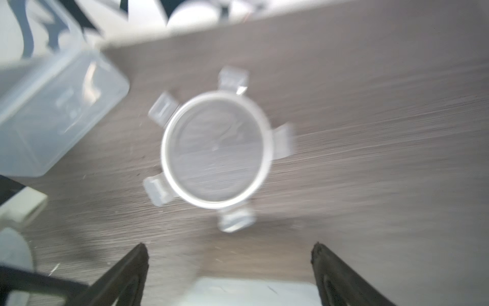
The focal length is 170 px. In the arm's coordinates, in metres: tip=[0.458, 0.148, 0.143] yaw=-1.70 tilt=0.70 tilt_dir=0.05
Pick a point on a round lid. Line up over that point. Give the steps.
Round lid: at (215, 150)
Where the gripper would land: (254, 221)
Gap right in the image ≈ -0.052 m
Gap up in the image ≈ 0.086 m
Image right, in the arm's axes = (cos(yaw), sin(yaw)) = (cos(-1.70), sin(-1.70)) = (-0.129, -0.992)
Image up, in the arm's axes = (-sin(yaw), cos(yaw)) = (0.992, -0.129)
Move = gap right * image right + gap up * image up = -0.052 * (-0.129, -0.992) + 0.086 * (0.992, -0.129) = (0.092, 0.040) m
Target = tip + move = (0.458, 0.148) + (0.092, 0.040) = (0.550, 0.188) m
Distance to move = sqrt(0.092^2 + 0.040^2) = 0.100 m
Lined up before the move (within 0.02 m)? 0.100 >= 0.02, so no
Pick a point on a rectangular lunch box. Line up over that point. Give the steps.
Rectangular lunch box: at (53, 111)
Where the gripper would land: (254, 221)
Gap right in the image ≈ -0.239 m
Gap up in the image ≈ 0.120 m
Image right, in the arm's axes = (cos(yaw), sin(yaw)) = (cos(-1.70), sin(-1.70)) = (-0.129, -0.992)
Image up, in the arm's axes = (-sin(yaw), cos(yaw)) = (0.992, -0.129)
Move = gap right * image right + gap up * image up = -0.239 * (-0.129, -0.992) + 0.120 * (0.992, -0.129) = (0.150, 0.222) m
Target = tip + move = (0.458, 0.148) + (0.150, 0.222) = (0.608, 0.370) m
Distance to move = sqrt(0.150^2 + 0.222^2) = 0.268 m
Lined up before the move (within 0.02 m)? 0.268 >= 0.02, so no
